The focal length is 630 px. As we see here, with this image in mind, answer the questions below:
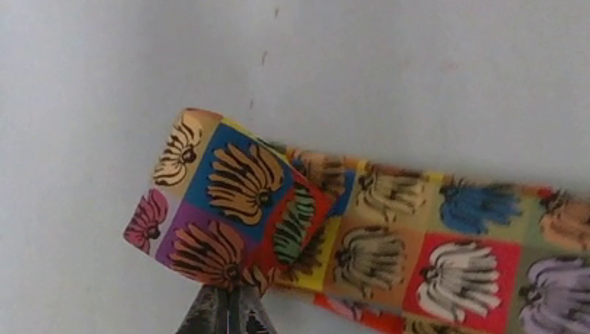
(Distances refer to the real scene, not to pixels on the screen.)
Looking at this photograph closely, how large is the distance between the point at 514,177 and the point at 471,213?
17 millimetres

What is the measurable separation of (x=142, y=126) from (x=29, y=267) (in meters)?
0.067

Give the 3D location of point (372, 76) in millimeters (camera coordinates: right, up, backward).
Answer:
(21, 25, -182)

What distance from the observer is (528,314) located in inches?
5.35

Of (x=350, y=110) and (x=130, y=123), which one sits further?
(x=130, y=123)

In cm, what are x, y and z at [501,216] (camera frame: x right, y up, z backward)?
(4.6, -1.2, -14.6)

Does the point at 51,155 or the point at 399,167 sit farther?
the point at 51,155

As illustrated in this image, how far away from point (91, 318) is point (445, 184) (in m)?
0.122

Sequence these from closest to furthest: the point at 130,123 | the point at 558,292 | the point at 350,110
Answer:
the point at 558,292 < the point at 350,110 < the point at 130,123

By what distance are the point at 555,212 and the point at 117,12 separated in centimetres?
17.0

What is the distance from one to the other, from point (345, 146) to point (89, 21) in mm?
124

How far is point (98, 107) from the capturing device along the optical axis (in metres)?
0.226

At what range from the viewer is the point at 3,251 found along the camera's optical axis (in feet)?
0.745

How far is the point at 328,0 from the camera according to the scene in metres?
0.196

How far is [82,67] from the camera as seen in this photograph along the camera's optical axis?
0.775ft

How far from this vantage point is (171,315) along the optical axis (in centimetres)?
18.7

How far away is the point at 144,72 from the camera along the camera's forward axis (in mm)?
221

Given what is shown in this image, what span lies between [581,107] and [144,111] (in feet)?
0.440

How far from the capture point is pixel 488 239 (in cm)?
14.5

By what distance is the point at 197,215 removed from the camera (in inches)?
5.49

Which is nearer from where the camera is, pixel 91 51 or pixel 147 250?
pixel 147 250

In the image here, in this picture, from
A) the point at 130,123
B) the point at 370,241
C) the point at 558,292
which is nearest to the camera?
the point at 558,292

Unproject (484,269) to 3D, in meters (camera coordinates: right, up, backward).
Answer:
(0.042, -0.023, -0.143)
